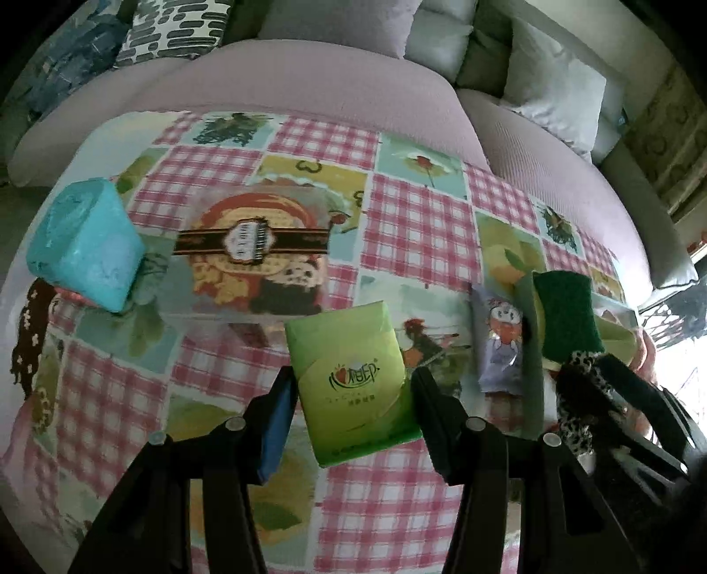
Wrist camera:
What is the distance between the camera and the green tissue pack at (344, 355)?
about 107 mm
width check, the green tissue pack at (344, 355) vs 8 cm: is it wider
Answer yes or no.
no
